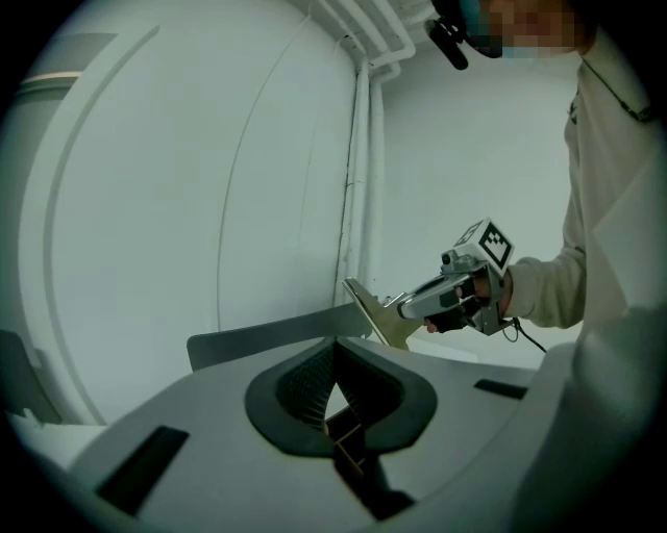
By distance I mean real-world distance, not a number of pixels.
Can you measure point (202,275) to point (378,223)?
I'd say 84.4 centimeters.
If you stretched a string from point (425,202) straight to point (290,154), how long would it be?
I get 90.1 centimeters.
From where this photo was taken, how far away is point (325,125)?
It's roughly 59.6 centimeters from the lens.
